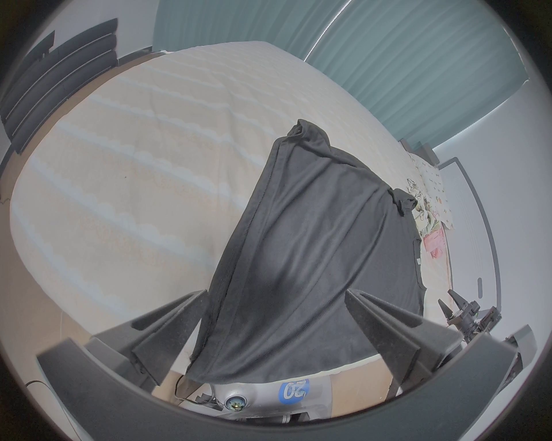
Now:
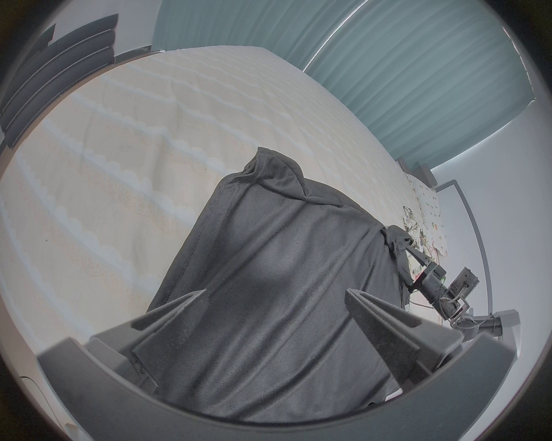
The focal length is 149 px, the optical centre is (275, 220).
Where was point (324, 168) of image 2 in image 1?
[339, 140]
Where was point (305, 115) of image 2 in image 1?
[318, 100]
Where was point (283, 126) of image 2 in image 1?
[305, 108]
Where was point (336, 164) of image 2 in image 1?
[347, 138]
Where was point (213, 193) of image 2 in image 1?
[273, 148]
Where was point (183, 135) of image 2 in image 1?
[240, 110]
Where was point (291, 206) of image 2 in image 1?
[322, 161]
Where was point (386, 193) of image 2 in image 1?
[390, 165]
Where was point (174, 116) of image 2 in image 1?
[228, 97]
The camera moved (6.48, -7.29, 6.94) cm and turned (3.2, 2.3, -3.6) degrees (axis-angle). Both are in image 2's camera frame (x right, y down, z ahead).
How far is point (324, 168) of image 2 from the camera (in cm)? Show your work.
In image 1: (339, 140)
Lens distortion: too large to triangulate
Depth ≈ 29.7 cm
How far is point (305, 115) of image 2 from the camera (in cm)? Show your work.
In image 1: (318, 100)
Lens distortion: too large to triangulate
Depth ≈ 36.6 cm
